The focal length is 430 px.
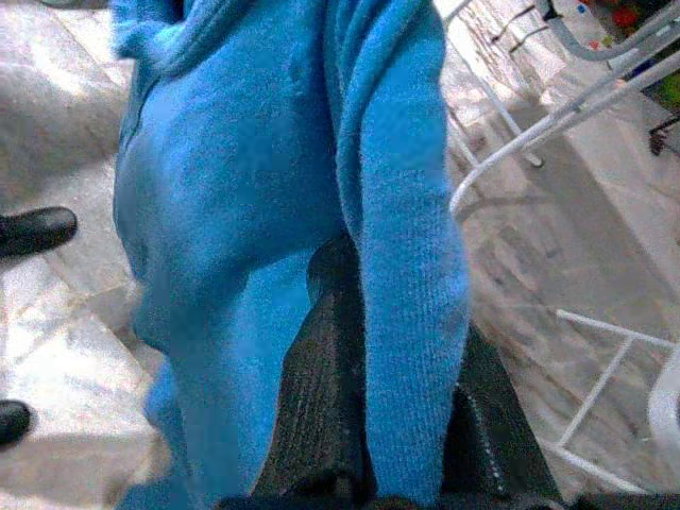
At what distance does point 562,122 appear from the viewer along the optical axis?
896 mm

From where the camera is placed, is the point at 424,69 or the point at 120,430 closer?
the point at 424,69

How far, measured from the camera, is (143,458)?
0.675 metres

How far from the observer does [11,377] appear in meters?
0.656

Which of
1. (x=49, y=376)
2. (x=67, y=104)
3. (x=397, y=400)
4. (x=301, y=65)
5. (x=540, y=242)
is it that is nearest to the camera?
(x=397, y=400)

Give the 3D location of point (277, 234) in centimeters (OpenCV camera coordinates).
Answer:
(-1.5, -0.4, 10.4)

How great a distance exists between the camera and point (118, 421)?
2.269 feet

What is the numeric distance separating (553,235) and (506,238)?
0.576 ft

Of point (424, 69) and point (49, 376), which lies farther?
point (49, 376)

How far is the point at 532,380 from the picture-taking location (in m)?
1.020

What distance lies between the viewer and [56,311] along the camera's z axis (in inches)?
27.79

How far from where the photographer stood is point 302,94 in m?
0.091

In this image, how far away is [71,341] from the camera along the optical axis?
701mm

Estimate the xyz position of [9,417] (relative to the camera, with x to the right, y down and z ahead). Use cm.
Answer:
(-47.8, 24.0, 61.9)

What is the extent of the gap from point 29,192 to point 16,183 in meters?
0.026

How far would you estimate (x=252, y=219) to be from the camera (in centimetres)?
10.5

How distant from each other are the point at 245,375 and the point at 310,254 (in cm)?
3.4

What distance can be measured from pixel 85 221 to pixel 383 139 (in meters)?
0.846

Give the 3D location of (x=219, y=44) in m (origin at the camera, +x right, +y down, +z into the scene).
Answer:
(-0.029, -0.050, 0.104)

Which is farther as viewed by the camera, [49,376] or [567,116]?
[567,116]

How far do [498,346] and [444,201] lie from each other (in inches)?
40.98

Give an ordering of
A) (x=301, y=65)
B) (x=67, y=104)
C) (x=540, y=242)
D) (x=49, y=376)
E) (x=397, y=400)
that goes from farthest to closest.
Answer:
(x=540, y=242) → (x=67, y=104) → (x=49, y=376) → (x=301, y=65) → (x=397, y=400)

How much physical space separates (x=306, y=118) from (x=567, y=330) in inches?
47.45
